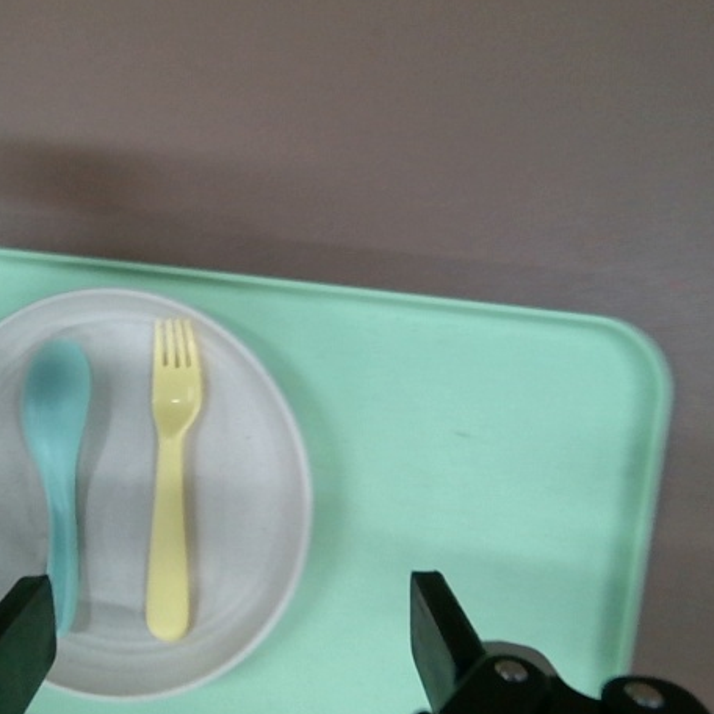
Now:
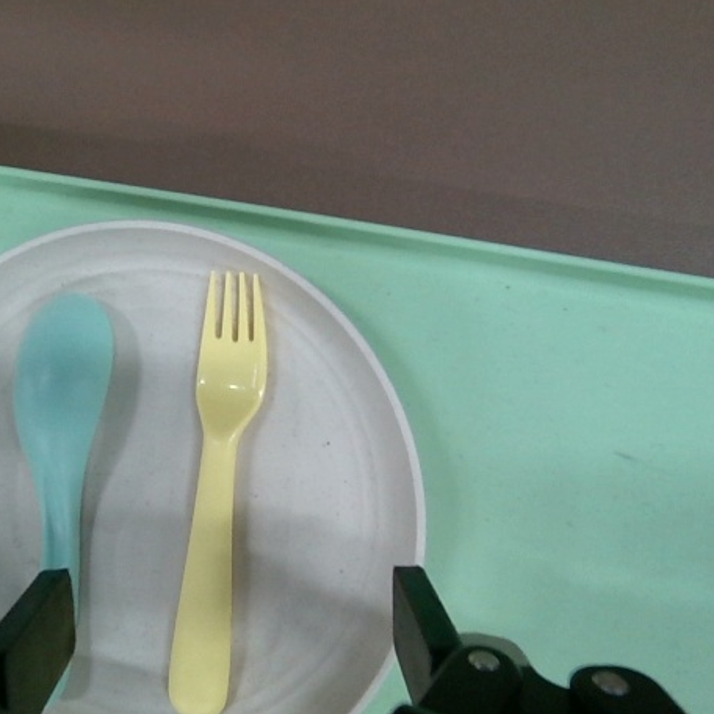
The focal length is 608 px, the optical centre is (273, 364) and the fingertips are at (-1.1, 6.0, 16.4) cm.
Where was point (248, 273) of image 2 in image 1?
[182, 319]
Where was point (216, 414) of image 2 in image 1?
[166, 420]
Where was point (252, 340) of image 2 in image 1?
[189, 366]
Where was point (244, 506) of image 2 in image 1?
[192, 485]
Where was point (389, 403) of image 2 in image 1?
[283, 407]
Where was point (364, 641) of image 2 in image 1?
[279, 576]
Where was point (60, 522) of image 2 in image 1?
[61, 506]
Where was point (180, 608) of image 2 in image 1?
[150, 563]
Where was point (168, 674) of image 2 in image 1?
[145, 609]
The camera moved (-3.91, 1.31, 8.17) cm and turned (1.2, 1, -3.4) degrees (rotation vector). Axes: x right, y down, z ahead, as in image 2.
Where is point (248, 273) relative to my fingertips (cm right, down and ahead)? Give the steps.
In image 1: (182, 319)
Lens distortion: small
With the camera's turn undone = (182, 319) rotated by (-1.2, -1, 3.4) degrees = (174, 326)
Parallax in x = 174 - 248 = -74 px
Pixels from centre = 174 - 273 = -99 px
Depth = (focal length × move right - pixels from centre × move ahead) / parallax = (608 × (-3.91) - (-99) × 8.17) / (-74) = (-2377.28 - (-808.83)) / (-74) = -1568.45 / (-74) = 21.2 cm
Right of the camera = (x - centre x) × depth / focal length = (248 - 273) × 21.2 / 608 = -0.9 cm
Down from the camera = (y - centre y) × depth / focal length = (273 - 364) × 21.2 / 608 = -3.2 cm
Offset = (right, down, depth) - fingertips = (-0.9, -3.2, 21.2) - (-1.1, 6.0, 16.4) = (0.2, -9.2, 4.8) cm
Between the fingers? no
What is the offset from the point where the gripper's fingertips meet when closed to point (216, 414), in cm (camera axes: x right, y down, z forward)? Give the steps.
In image 1: (166, 420)
Lens distortion: small
With the camera's turn undone = (166, 420) rotated by (-1.2, -1, 3.4) degrees = (151, 426)
Parallax in x = 151 - 216 = -65 px
Pixels from centre = 151 - 273 = -122 px
Depth = (focal length × move right - pixels from centre × move ahead) / parallax = (608 × (-3.91) - (-122) × 8.17) / (-65) = (-2377.28 - (-996.74)) / (-65) = -1380.54 / (-65) = 21.2 cm
Right of the camera = (x - centre x) × depth / focal length = (216 - 273) × 21.2 / 608 = -2.0 cm
Down from the camera = (y - centre y) × depth / focal length = (414 - 364) × 21.2 / 608 = 1.7 cm
Offset = (right, down, depth) - fingertips = (-2.0, 1.7, 21.2) - (-1.1, 6.0, 16.4) = (-0.9, -4.3, 4.8) cm
Between the fingers? no
